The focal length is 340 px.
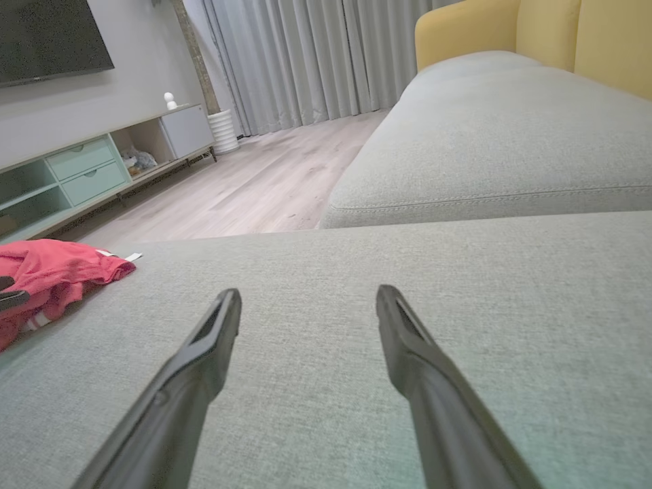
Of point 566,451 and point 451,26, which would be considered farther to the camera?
point 451,26

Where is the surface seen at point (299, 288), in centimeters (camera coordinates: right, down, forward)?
(-1.9, 3.3, 24.6)

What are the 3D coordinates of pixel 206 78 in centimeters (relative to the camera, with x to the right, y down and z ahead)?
(-105.2, -145.4, 299.0)

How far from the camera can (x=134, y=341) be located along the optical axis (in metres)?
0.230

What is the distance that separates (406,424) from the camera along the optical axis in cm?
13.6

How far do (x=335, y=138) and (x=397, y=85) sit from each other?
1.029 meters

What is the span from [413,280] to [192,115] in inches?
111.97

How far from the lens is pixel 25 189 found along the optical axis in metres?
1.755

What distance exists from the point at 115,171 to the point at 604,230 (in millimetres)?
2365

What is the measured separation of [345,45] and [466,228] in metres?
3.407

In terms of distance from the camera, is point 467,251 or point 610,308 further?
point 467,251

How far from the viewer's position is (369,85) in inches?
130.10

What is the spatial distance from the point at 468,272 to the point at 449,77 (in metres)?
1.407

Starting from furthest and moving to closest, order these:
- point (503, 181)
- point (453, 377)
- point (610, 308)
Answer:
point (503, 181)
point (610, 308)
point (453, 377)

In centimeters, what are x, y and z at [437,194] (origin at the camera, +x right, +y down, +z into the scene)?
(14.9, -6.6, 46.7)

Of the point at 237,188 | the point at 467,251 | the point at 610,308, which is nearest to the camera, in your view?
the point at 610,308

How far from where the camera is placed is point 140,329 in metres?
0.242

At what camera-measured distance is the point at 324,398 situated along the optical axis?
0.508 ft

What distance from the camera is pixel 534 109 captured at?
0.624 metres

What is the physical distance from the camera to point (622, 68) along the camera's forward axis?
826mm

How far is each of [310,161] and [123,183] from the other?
1.186m

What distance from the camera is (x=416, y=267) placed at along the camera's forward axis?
0.795ft

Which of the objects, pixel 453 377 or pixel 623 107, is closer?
pixel 453 377
